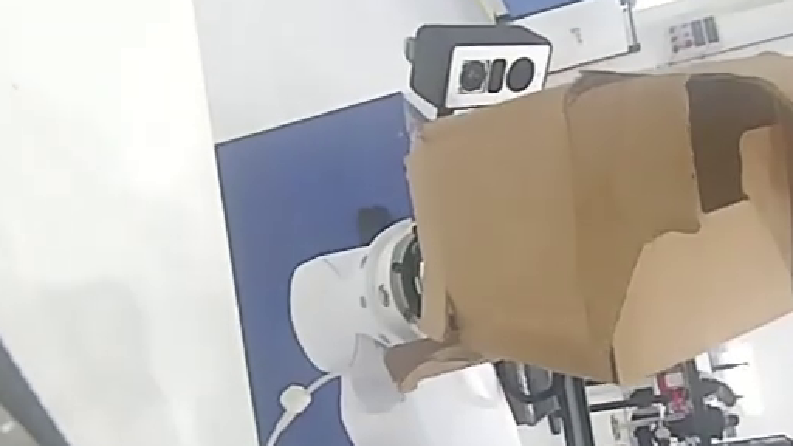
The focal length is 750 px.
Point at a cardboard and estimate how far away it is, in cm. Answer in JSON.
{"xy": [603, 225], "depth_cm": 18.2}
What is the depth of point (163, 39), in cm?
67.8
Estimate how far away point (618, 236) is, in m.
0.179
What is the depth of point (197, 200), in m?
0.685
